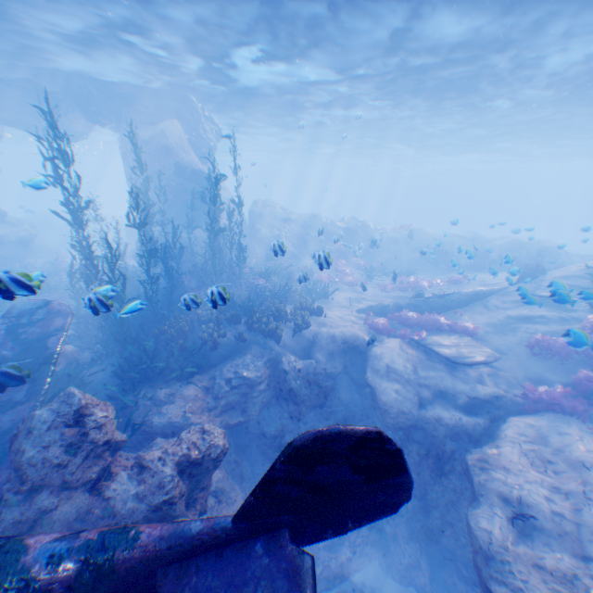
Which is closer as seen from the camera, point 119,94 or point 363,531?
point 363,531

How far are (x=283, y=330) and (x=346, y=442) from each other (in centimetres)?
945

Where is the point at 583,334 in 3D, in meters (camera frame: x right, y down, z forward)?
(6.69, 0.88, 6.91)

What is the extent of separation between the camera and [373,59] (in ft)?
51.2

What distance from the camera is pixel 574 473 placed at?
7.42m

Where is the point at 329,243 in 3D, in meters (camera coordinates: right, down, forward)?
(2.86, -4.63, 25.75)

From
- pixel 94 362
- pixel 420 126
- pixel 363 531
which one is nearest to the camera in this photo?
pixel 94 362

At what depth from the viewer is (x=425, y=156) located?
157 ft

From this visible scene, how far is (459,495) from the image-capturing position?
899cm

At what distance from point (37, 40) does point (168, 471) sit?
69.8ft

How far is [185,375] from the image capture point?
30.8 feet

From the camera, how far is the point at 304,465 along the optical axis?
2.99 meters

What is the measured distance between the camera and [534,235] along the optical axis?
193 feet

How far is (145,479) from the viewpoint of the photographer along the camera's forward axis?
508 centimetres

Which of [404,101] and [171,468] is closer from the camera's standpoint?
[171,468]

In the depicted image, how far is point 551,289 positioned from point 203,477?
10.4 meters

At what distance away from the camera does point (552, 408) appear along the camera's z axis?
30.7 feet

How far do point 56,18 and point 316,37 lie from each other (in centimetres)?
1125

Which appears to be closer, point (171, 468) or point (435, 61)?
point (171, 468)

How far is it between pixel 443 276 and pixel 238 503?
20712mm

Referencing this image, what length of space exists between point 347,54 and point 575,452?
61.1 ft

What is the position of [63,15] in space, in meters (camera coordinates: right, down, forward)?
(-9.85, -11.89, 12.54)

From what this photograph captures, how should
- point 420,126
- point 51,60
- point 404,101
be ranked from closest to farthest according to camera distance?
point 51,60 → point 404,101 → point 420,126
